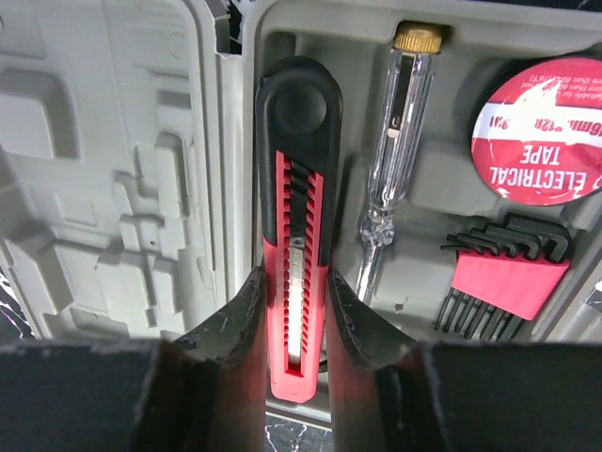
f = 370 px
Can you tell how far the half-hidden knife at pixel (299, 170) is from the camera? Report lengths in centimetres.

About 11.5 cm.

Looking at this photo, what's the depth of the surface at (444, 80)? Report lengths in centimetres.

About 11.0 cm.

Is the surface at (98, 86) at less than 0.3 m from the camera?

Yes.

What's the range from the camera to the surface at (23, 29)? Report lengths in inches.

About 5.3 in.

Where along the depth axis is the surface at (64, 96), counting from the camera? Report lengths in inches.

About 5.6 in.

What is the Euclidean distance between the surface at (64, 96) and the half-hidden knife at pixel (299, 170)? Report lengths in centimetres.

About 10.2 cm.

